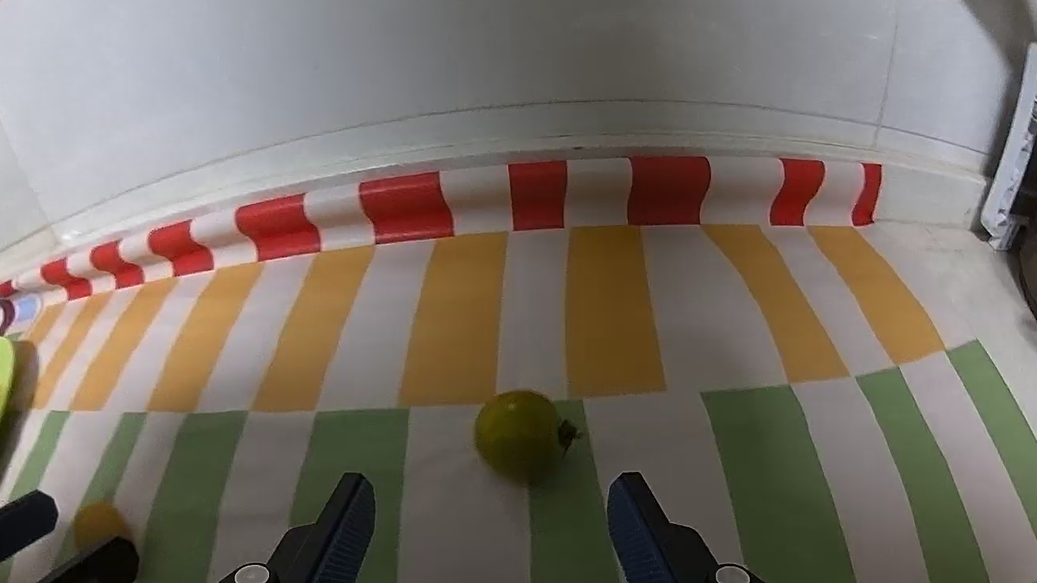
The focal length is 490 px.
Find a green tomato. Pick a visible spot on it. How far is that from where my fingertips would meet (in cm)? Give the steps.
Where the fingertips would meet: pixel (495, 484), depth: about 12.9 cm
Green tomato: pixel (521, 432), depth: about 14.3 cm
Ahead = object depth - fingertip depth = 14.3 - 12.9 = 1.4 cm
Right of the fingertips: about 0.8 cm
Down from the fingertips: about -1.2 cm
Straight-line distance = sqrt(ahead^2 + right^2 + down^2) = sqrt(1.4^2 + 0.8^2 + (-1.2)^2) = 2.0 cm
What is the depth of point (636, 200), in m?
0.232
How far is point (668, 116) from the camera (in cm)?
22.1
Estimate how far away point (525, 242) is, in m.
0.243
